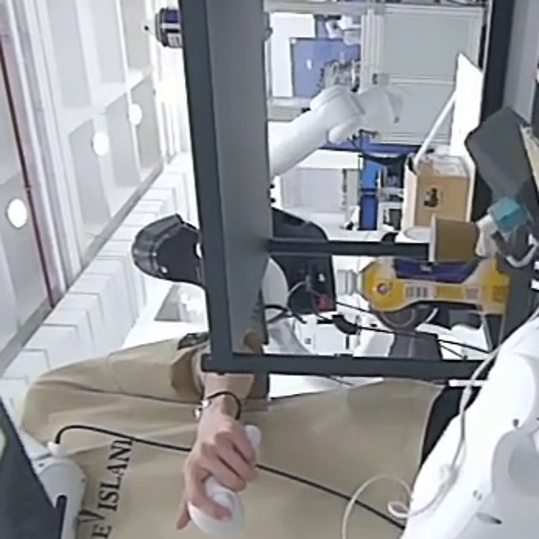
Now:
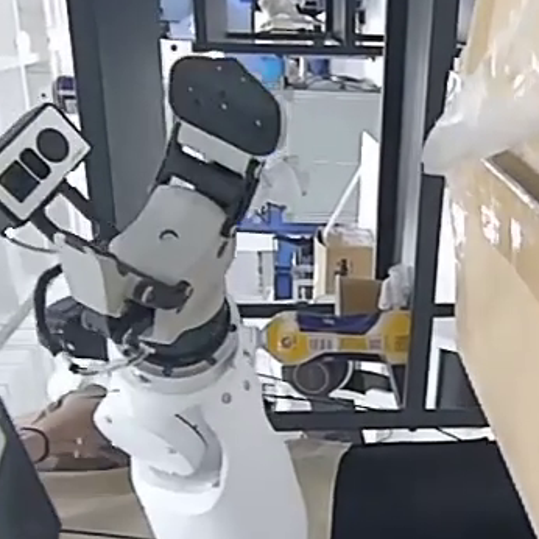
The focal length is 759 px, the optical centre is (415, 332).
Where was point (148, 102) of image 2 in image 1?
[250, 28]
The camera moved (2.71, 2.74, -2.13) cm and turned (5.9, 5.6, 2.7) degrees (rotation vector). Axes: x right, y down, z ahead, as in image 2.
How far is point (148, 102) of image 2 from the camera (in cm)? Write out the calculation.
In image 1: (250, 28)
Lens distortion: too large to triangulate
Depth ≈ 81.8 cm
